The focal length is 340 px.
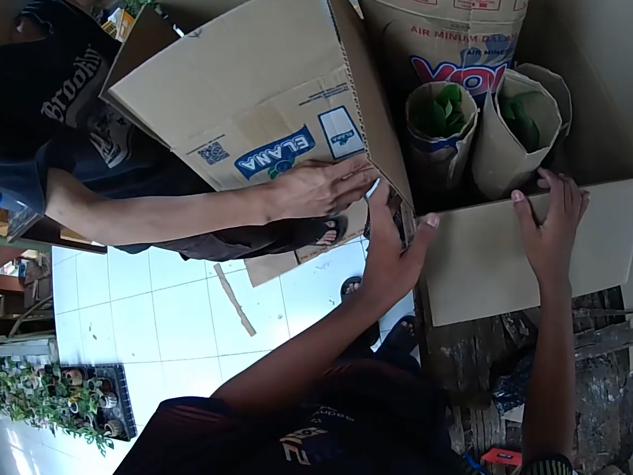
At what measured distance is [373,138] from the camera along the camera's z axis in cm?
42.7

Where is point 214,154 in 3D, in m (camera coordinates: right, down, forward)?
(-0.127, -0.106, 0.401)

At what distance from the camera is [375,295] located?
37.5cm

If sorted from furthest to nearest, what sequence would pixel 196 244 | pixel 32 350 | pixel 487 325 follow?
pixel 32 350
pixel 196 244
pixel 487 325

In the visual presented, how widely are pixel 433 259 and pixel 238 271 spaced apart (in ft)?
4.173

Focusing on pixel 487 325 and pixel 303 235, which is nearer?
pixel 487 325

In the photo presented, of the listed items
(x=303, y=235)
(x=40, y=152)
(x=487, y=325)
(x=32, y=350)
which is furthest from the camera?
(x=32, y=350)

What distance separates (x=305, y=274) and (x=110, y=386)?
148.5 cm

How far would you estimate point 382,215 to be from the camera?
1.242 ft

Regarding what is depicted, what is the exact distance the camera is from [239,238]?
99.6 cm

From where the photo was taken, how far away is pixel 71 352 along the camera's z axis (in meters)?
1.870

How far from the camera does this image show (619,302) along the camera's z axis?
50.5 cm

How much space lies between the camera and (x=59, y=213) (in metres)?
0.344

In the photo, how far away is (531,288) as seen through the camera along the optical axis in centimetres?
41.5

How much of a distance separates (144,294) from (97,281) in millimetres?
451

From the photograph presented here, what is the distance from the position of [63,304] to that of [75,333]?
10.81 inches

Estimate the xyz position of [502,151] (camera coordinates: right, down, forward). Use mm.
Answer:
(228, -108, 362)

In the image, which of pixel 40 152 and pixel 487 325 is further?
pixel 487 325

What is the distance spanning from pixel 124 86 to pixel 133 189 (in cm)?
42.3

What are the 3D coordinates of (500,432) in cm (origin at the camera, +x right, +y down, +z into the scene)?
(39.3, 40.3, 54.5)

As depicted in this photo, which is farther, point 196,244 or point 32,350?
point 32,350

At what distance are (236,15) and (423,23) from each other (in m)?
0.239

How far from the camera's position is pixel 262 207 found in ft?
1.390
